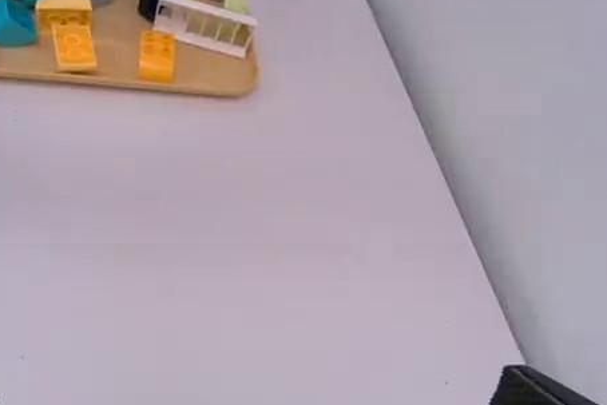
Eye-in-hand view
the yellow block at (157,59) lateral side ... Left
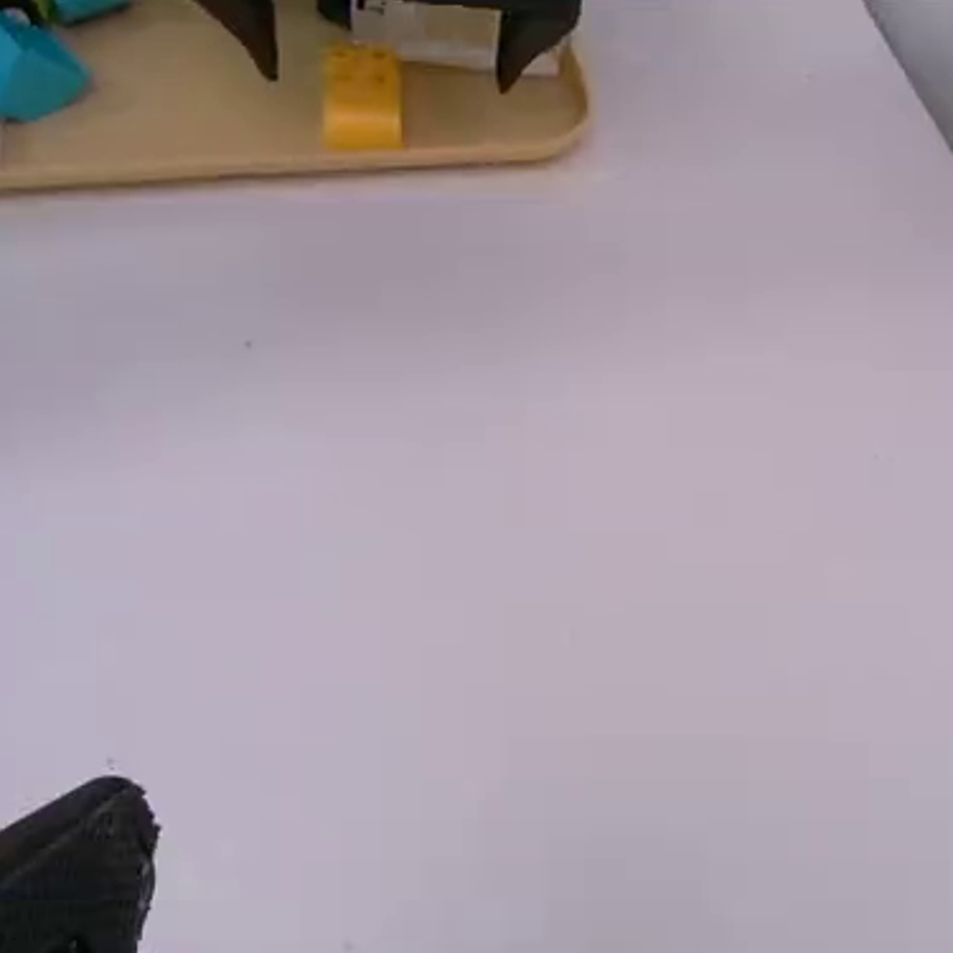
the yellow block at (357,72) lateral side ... Left
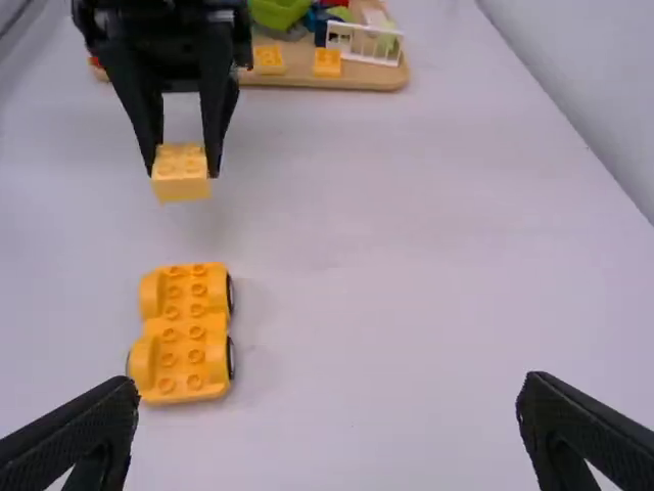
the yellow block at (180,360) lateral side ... Left
